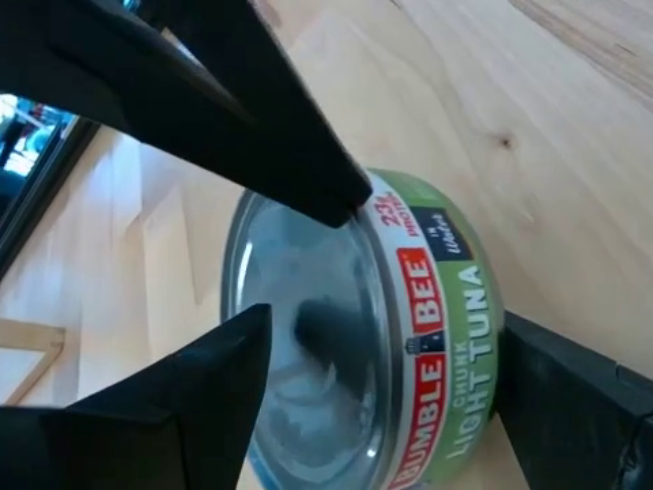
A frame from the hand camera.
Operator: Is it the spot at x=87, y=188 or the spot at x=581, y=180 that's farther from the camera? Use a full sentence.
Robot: Between the spot at x=581, y=180 and the spot at x=87, y=188, the one that lies farther from the camera is the spot at x=87, y=188.
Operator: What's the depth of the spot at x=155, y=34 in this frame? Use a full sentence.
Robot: By my estimate, the spot at x=155, y=34 is 67 millimeters from the camera.
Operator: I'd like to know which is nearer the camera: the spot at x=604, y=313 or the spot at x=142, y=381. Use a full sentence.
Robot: Of the two, the spot at x=604, y=313 and the spot at x=142, y=381, the one nearest the camera is the spot at x=142, y=381.
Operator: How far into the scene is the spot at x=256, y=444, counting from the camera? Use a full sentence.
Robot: The estimated depth of the spot at x=256, y=444 from the camera is 74 millimeters.
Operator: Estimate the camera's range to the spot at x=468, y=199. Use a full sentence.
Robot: Along the camera's viewing axis, the spot at x=468, y=199 is 132 millimeters out.
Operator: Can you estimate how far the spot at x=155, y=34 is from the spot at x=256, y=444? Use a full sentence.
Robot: The estimated distance from the spot at x=155, y=34 to the spot at x=256, y=444 is 67 millimeters.
